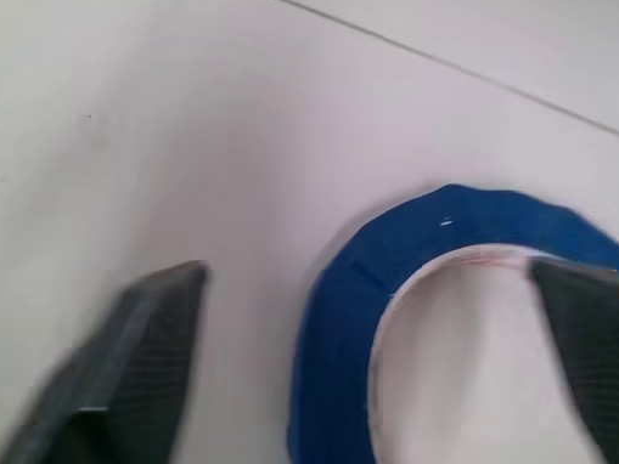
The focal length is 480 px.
Question: Which one is closer to the lens, pixel x=468, y=315 or pixel x=263, y=459, in this image?
Answer: Pixel x=263, y=459.

Question: Which of these is closer to the viewer: pixel x=598, y=456 or pixel x=251, y=439?
Answer: Pixel x=598, y=456.

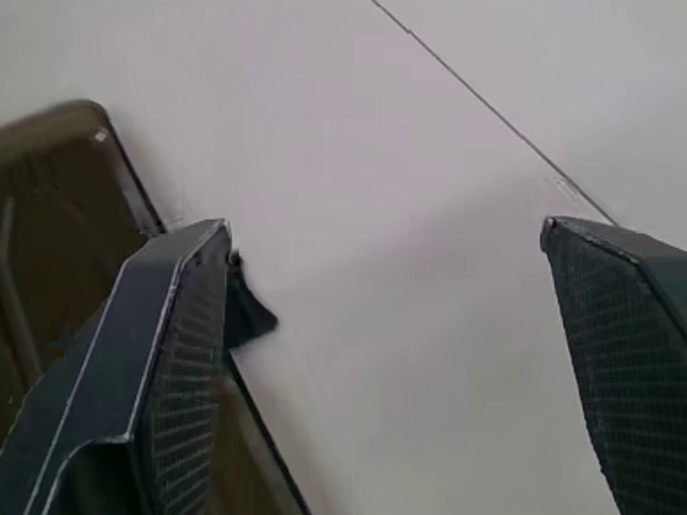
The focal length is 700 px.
Question: Which of these is closer to the viewer: pixel x=303, y=418 or pixel x=583, y=195?
Answer: Pixel x=303, y=418.

